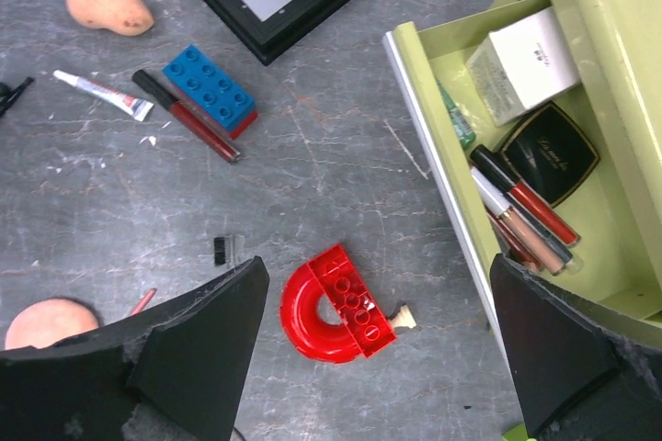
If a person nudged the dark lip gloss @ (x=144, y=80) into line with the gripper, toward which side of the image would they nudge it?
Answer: right
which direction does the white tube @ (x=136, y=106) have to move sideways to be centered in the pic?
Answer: right
